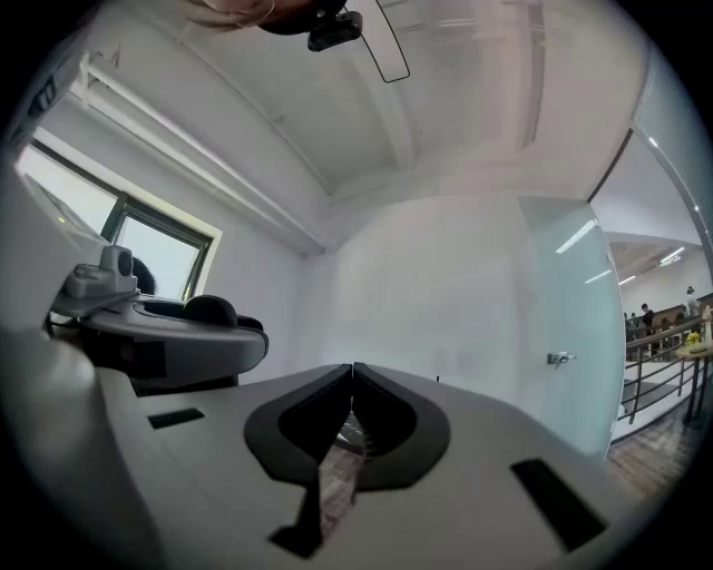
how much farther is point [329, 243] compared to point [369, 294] approx. 30 cm
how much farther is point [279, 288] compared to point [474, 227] approx. 51 cm
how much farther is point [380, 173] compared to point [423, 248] approx. 64 cm
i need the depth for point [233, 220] approx. 141 cm
